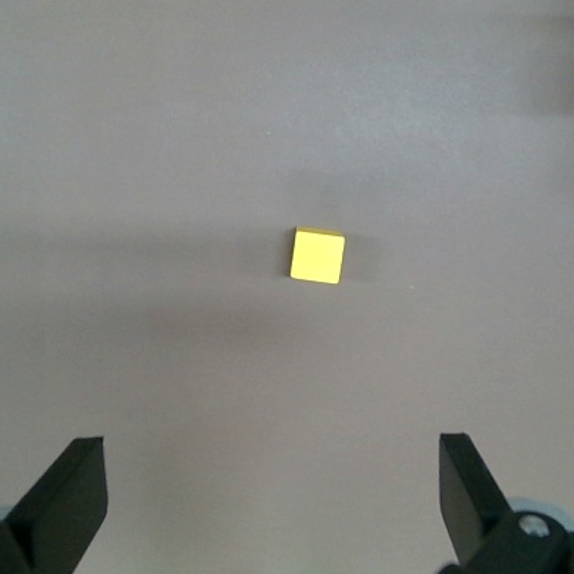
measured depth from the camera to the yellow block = 57.9cm.
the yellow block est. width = 4.8cm.
